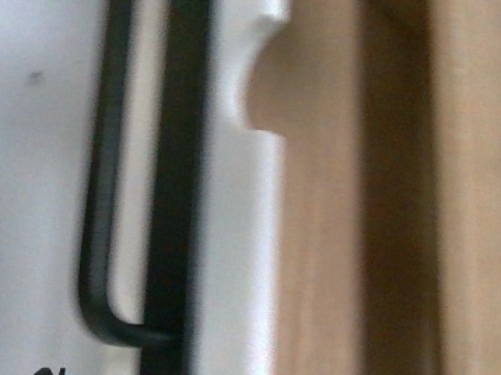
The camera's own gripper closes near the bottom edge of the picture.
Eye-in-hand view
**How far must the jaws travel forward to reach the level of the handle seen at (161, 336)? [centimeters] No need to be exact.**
6 cm.

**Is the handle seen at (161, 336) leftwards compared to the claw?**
Yes.

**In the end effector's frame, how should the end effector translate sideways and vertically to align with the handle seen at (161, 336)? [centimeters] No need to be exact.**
Left 3 cm, down 4 cm.

